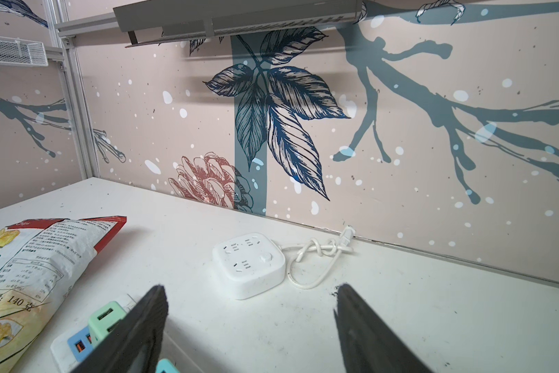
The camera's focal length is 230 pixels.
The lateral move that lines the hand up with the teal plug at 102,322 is 13.1 cm left.
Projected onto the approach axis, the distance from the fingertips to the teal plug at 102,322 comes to 6.4 cm.
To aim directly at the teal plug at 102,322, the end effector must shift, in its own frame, down.
